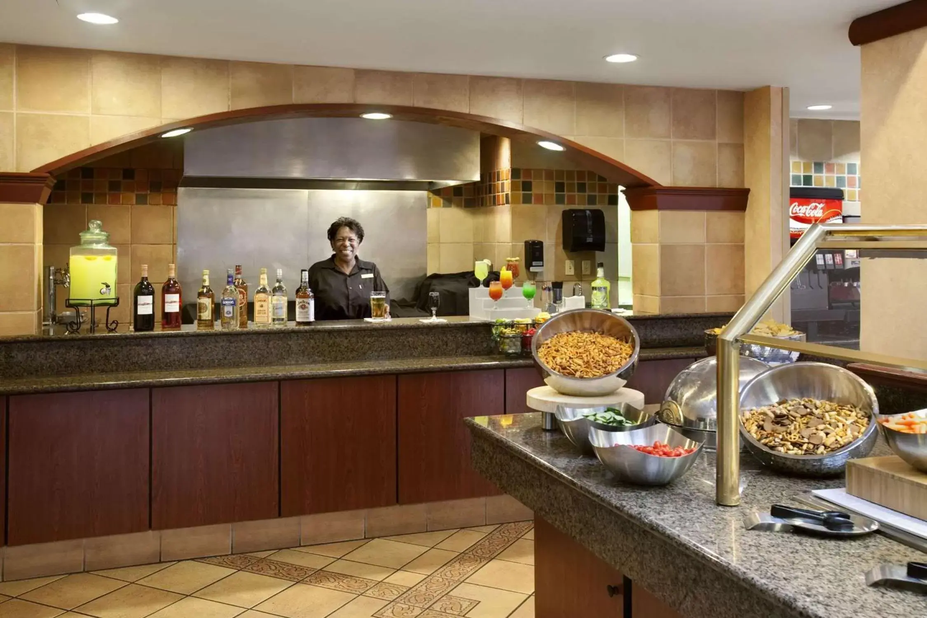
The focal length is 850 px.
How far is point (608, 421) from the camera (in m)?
2.486
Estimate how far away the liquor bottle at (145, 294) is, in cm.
441.0
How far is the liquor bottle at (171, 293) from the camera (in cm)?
447.7
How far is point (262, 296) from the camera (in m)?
4.777
